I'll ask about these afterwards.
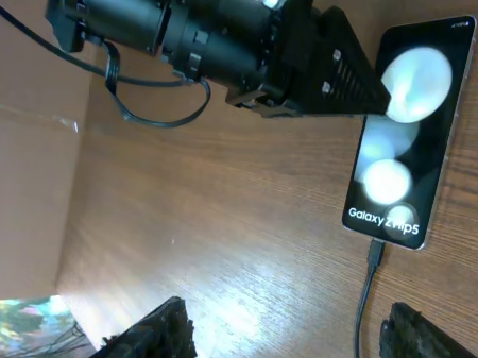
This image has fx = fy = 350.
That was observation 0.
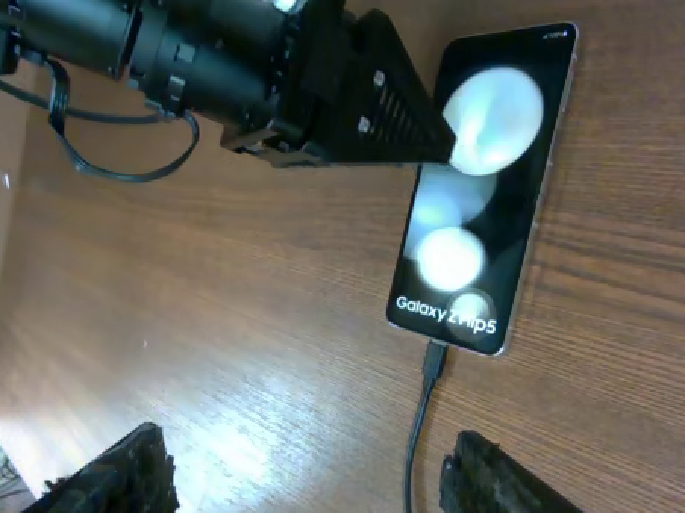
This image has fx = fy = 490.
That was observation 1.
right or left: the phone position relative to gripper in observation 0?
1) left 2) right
2

